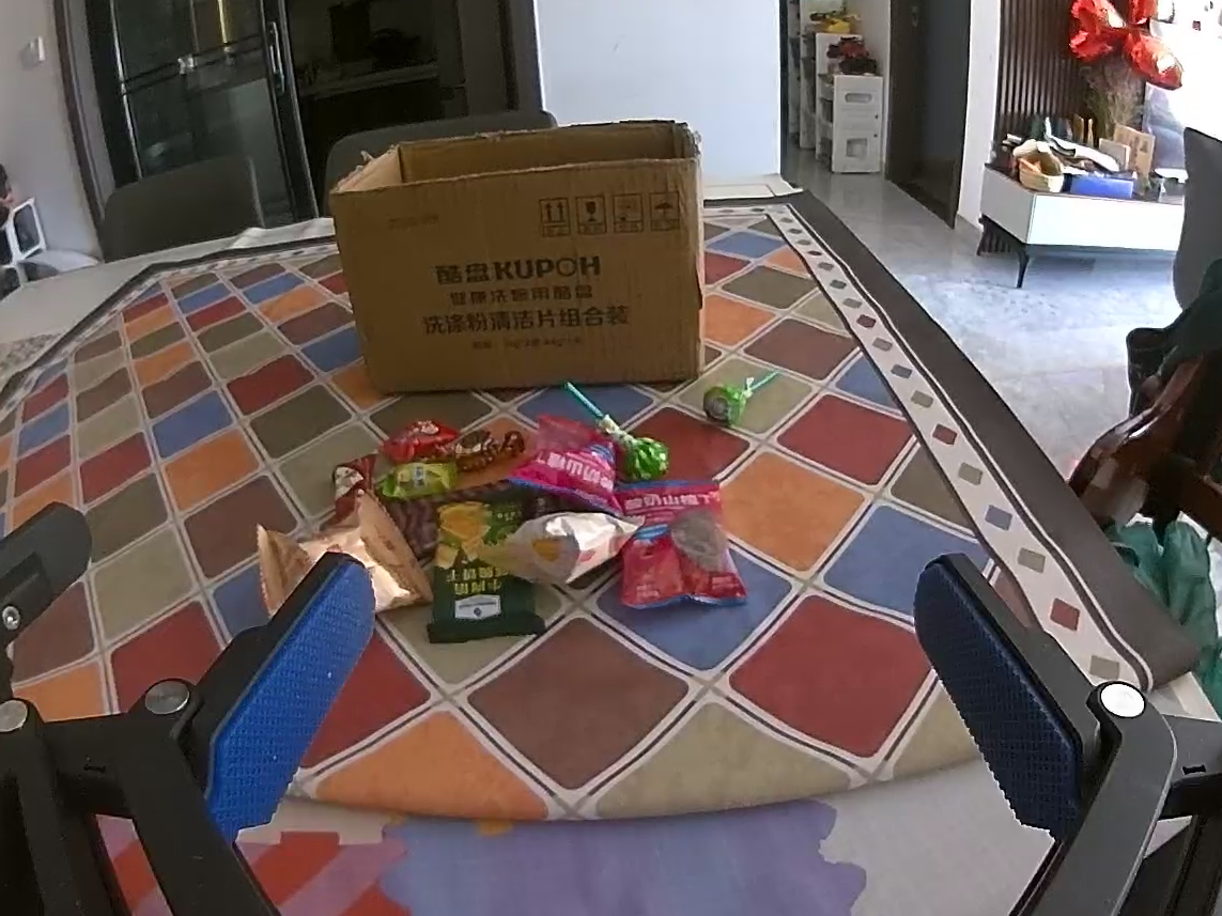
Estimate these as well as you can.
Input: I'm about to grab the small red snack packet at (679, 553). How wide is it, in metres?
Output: 0.047 m or so.
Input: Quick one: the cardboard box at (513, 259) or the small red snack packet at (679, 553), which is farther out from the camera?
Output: The cardboard box is the farther one.
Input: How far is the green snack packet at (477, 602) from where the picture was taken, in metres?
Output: That's 0.270 m.
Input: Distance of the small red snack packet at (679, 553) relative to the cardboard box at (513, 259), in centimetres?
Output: ~20.2 cm
